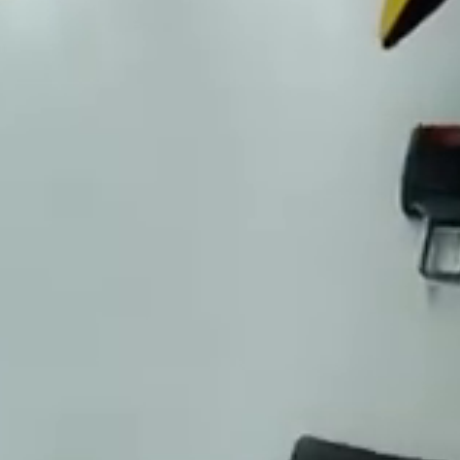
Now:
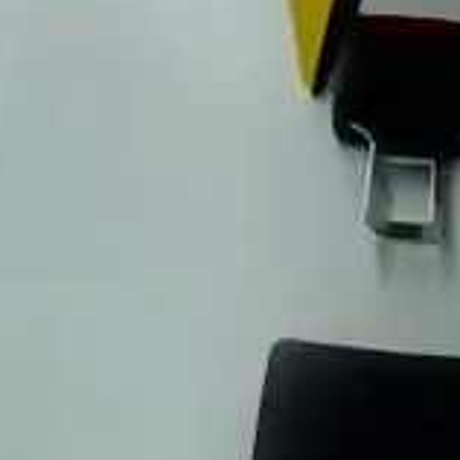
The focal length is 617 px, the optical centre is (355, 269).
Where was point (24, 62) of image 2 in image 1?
[144, 181]
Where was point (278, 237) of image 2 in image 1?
[327, 343]
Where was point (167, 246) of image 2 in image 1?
[248, 344]
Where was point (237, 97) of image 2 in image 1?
[308, 228]
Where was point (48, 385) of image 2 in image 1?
[157, 436]
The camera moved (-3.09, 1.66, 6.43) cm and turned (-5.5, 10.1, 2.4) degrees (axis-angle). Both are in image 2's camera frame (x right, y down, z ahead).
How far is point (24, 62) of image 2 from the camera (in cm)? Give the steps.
In image 1: (144, 181)
Lens distortion: too large to triangulate
Estimated depth ≈ 22.5 cm
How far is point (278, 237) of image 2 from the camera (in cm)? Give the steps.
In image 1: (327, 343)
Lens distortion: small
Without the rotation = (327, 343) rotated by (5.5, -10.1, -2.4) degrees = (218, 288)
Disparity in x = 218 - 278 = -60 px
Pixels from centre = 218 - 355 = -137 px
Depth = (focal length × move right - pixels from centre × move ahead) / disparity = (617 × (-3.09) - (-137) × 6.43) / (-60) = (-1906.53 - (-880.91)) / (-60) = -1025.62 / (-60) = 17.1 cm
